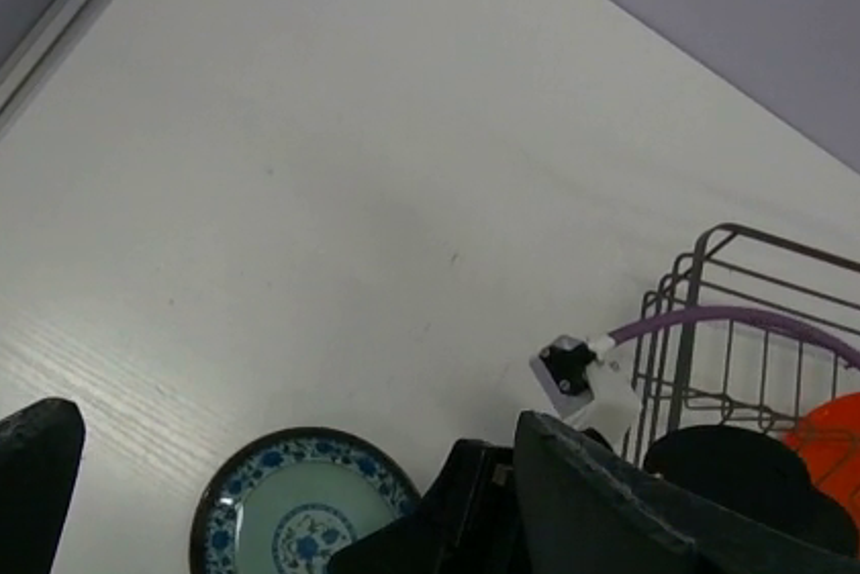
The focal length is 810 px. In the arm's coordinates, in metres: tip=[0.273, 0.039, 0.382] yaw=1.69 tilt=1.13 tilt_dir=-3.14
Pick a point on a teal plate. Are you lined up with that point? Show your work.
Teal plate: pixel (299, 495)
Where the gripper would land if lowered vertically: (179, 493)
Gap right in the image ≈ 0.073 m
Gap up in the image ≈ -0.001 m
Image right, in the arm's axes = (cos(yaw), sin(yaw)) = (cos(1.69), sin(1.69)) = (-0.119, 0.993)
Image up, in the arm's axes = (-sin(yaw), cos(yaw)) = (-0.993, -0.119)
Move = gap right × image right + gap up × image up = 0.073 × (-0.119, 0.993) + (-0.001) × (-0.993, -0.119) = (-0.008, 0.073) m
Target = tip + move = (0.273, 0.039) + (-0.008, 0.073) = (0.265, 0.112) m
Distance to move = √((-0.008)² + 0.073²) = 0.073 m
Lined up (within 0.02 m)? 0.073 ≥ 0.02, so no
